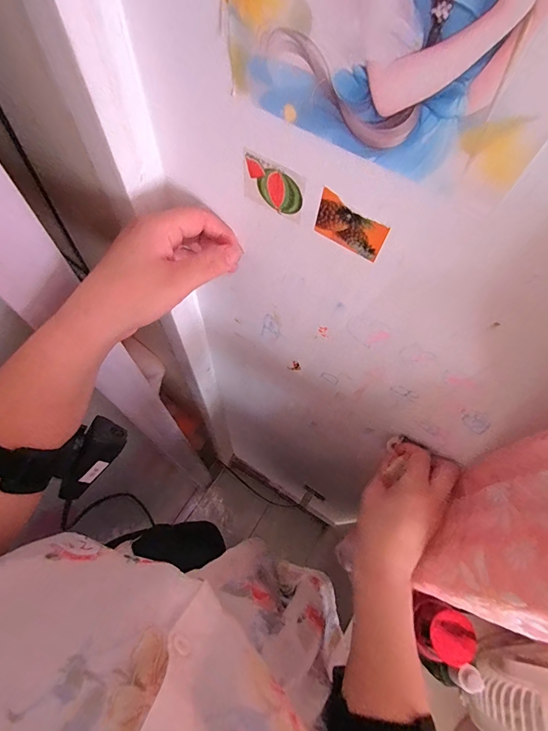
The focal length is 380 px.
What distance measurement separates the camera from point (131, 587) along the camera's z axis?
0.833 feet

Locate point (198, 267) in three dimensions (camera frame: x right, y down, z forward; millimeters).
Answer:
(-54, -70, 267)

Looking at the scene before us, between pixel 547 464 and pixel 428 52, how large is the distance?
250 mm

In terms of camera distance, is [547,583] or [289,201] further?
[547,583]

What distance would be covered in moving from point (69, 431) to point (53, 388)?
0.154ft

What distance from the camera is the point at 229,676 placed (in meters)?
0.222

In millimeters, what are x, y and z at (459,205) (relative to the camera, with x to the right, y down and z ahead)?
(89, -77, 179)

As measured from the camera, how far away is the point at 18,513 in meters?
0.277

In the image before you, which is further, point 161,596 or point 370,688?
point 370,688

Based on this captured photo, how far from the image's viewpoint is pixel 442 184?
0.176 meters

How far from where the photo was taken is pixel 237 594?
351 millimetres

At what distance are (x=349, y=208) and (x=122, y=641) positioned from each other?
0.275m

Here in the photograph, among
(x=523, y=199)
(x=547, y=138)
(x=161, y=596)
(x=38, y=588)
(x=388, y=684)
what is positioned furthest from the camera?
(x=388, y=684)

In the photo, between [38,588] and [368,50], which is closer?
[368,50]

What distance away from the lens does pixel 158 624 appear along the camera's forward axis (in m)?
0.230

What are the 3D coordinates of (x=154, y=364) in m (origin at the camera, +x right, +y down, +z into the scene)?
(-0.187, -0.001, 0.586)

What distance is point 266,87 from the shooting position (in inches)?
7.39

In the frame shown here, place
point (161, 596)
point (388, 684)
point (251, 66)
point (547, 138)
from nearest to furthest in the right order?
point (547, 138)
point (251, 66)
point (161, 596)
point (388, 684)

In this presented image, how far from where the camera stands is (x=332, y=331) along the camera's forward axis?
333mm

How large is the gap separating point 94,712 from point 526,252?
29.0 centimetres

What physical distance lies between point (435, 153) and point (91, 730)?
0.965 ft

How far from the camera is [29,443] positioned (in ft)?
0.853

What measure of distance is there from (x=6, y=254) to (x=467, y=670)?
558 mm
